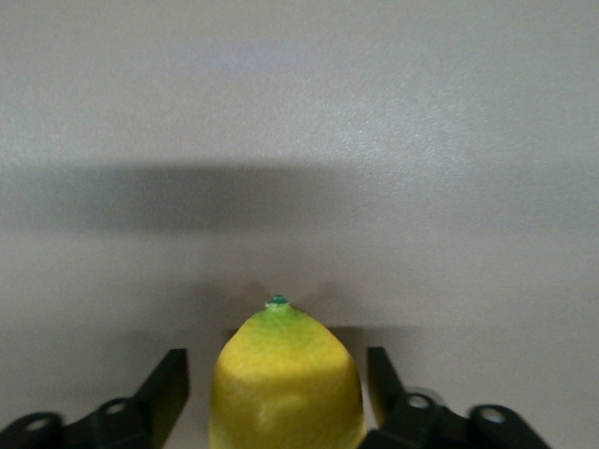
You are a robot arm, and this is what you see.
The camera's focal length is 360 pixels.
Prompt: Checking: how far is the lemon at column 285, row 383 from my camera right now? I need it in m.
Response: 0.121 m

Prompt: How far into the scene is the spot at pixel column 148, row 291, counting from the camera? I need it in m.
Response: 0.163 m

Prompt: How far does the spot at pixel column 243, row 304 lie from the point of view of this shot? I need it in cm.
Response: 16.4 cm

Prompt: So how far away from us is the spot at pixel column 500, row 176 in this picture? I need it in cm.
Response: 15.5 cm

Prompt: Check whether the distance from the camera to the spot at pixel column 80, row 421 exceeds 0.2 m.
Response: no

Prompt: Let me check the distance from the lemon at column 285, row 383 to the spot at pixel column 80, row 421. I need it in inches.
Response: 2.5 in

